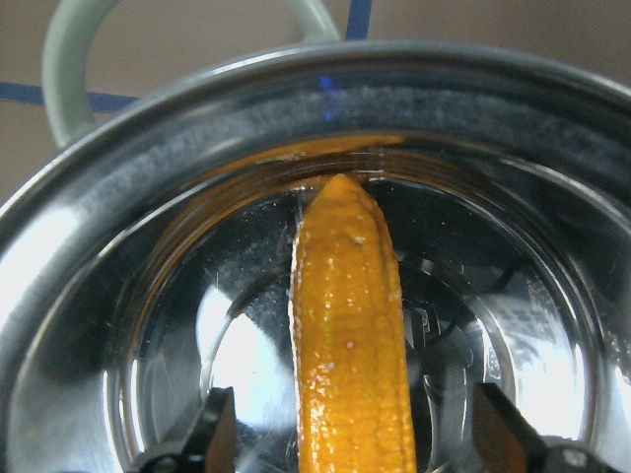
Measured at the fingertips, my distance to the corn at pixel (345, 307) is 34 millimetres.
